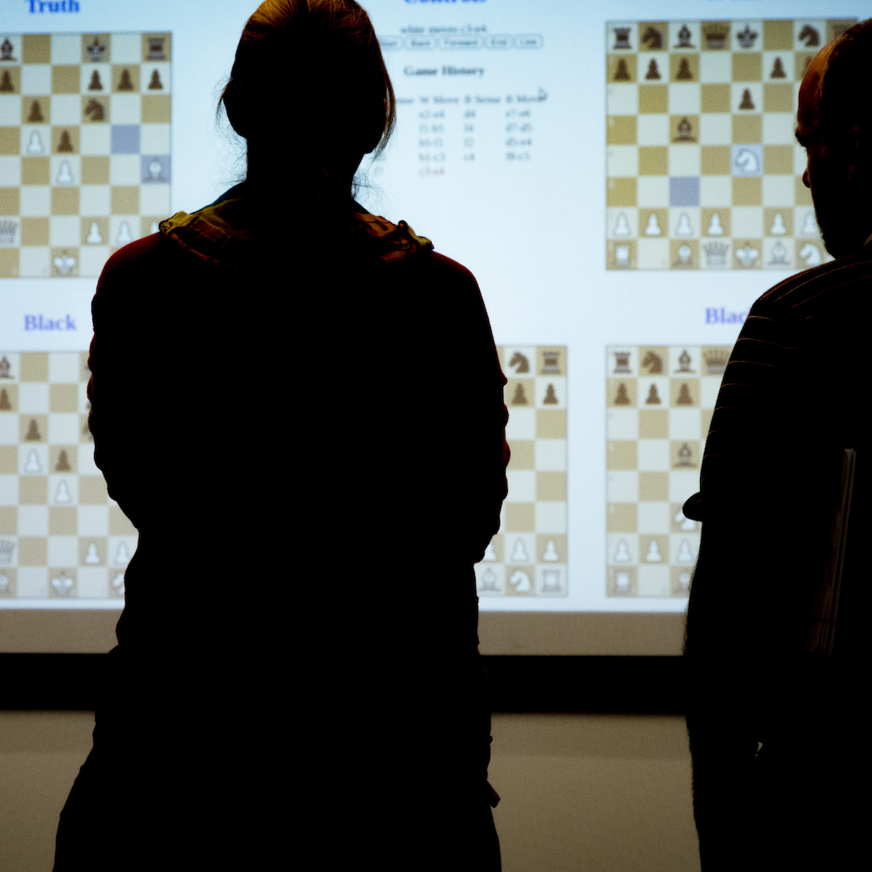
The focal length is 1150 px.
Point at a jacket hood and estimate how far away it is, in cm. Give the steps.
Pixel: (292, 235)
Edges: (159, 228), (431, 244)
Span in pixels = √((431 - 159)² + (244 - 228)²) = 272 px
True span ≈ 30.1 cm
Depth = focal length × true span / span in pixels = 1150 × 30.1 / 272 = 127.3 cm
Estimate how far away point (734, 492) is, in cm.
125.0
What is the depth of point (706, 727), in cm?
129.2
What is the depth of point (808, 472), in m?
1.22
